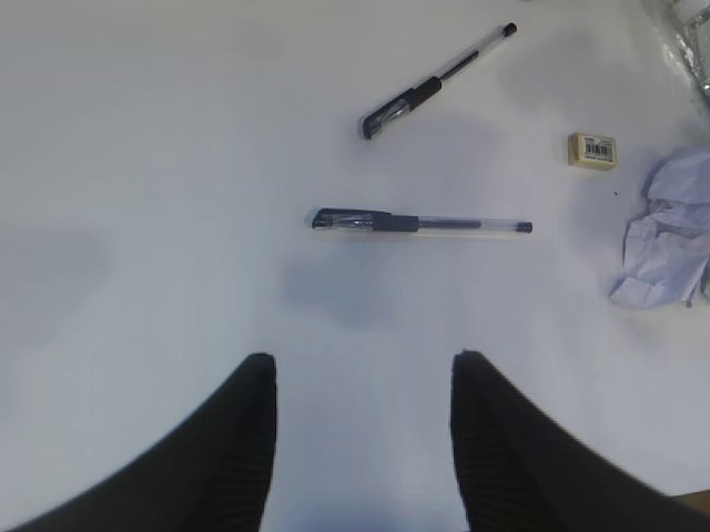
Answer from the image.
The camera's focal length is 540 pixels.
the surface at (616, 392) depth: 14.4 inches
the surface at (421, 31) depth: 15.1 inches
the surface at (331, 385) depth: 12.4 inches
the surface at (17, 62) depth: 12.0 inches
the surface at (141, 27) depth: 12.9 inches
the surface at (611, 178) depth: 15.9 inches
